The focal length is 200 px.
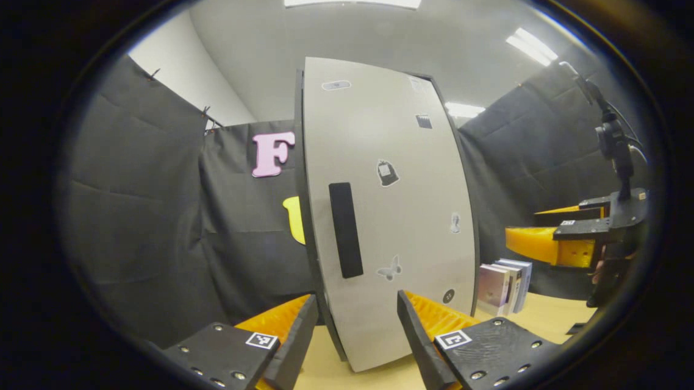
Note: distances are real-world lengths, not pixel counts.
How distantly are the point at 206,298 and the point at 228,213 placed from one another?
0.473 metres

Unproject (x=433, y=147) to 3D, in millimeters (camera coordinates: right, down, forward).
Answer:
(176, -110, 358)

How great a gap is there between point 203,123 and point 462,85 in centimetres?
272.4

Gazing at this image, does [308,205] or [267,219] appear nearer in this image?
[308,205]

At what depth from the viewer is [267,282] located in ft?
2.471

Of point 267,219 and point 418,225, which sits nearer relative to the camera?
point 418,225

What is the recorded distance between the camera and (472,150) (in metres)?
0.827

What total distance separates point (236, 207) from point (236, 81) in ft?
6.722

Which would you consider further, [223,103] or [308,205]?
[223,103]

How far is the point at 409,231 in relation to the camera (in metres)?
0.314

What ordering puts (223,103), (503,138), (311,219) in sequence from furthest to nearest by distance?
(223,103)
(503,138)
(311,219)

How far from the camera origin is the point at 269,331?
0.079 meters

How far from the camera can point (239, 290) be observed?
0.705 metres

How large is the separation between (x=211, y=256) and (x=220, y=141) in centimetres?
68.8

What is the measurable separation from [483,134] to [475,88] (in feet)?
6.183

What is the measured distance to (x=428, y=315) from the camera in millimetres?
92

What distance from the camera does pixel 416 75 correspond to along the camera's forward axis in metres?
0.396

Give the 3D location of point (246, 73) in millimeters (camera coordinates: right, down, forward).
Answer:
(-1184, -1590, 1616)

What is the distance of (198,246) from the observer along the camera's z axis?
0.669 meters

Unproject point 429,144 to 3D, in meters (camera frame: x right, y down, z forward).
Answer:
(0.166, -0.115, 0.356)

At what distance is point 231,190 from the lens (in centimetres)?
82.6

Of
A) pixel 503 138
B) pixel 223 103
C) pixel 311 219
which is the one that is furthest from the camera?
pixel 223 103

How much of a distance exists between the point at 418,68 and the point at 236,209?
90.47 inches
